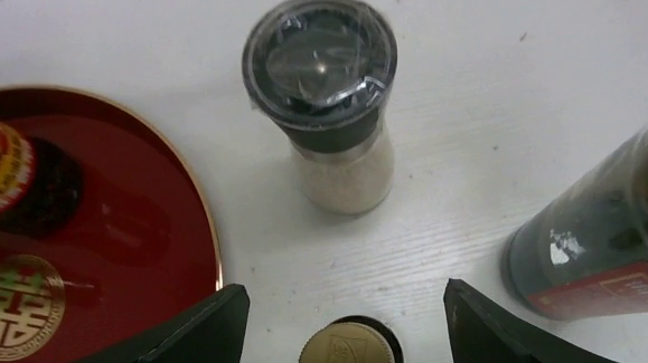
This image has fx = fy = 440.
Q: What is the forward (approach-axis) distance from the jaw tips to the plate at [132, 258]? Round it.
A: 0.10 metres
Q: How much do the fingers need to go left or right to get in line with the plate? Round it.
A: left 0.15 metres
